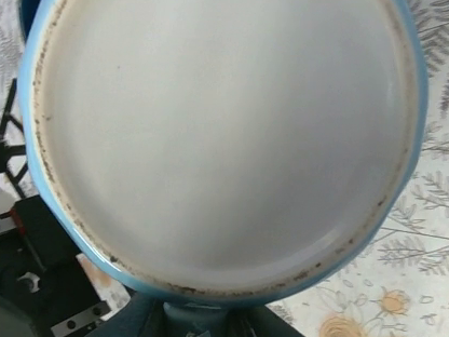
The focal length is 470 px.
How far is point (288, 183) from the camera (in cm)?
9.6
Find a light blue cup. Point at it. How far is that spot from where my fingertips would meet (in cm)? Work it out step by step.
Where the fingertips would meet: at (197, 273), depth ~ 14.9 cm
Light blue cup: at (222, 78), depth ~ 9.2 cm
Forward = object depth - fingertip depth = 9.2 - 14.9 = -5.7 cm
Right of the fingertips ~ 0.5 cm
Down from the fingertips ~ -4.6 cm
Straight-line distance = sqrt(forward**2 + right**2 + down**2) = sqrt((-5.7)**2 + 0.5**2 + (-4.6)**2) = 7.3 cm
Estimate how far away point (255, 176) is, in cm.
9.6
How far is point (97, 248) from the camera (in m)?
0.098
